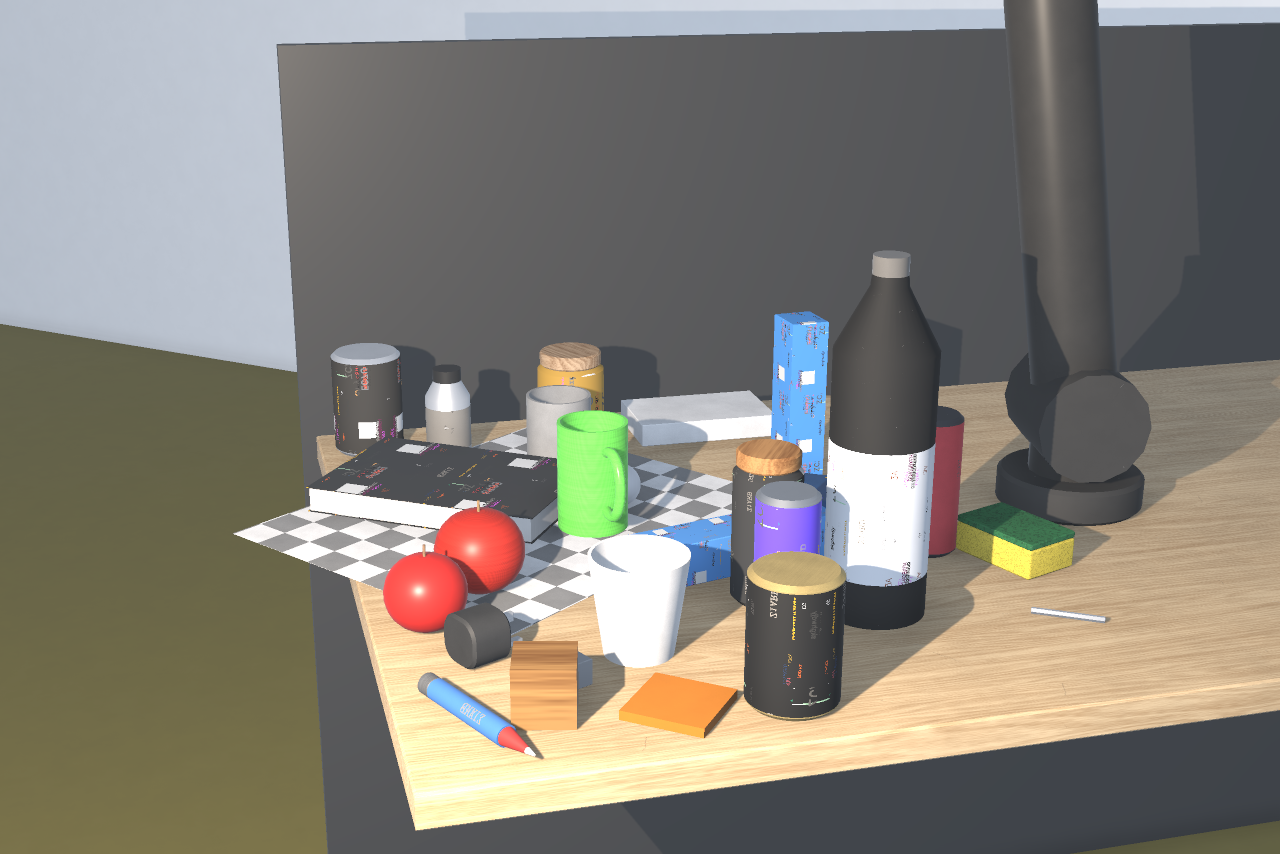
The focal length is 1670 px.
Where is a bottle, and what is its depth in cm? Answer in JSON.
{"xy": [883, 450], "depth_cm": 135.1}
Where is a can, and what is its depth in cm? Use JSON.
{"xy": [794, 635], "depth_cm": 122.4}
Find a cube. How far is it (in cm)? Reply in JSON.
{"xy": [544, 685], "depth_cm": 122.5}
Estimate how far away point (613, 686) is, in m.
1.30
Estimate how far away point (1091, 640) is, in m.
1.39
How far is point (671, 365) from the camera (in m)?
2.07
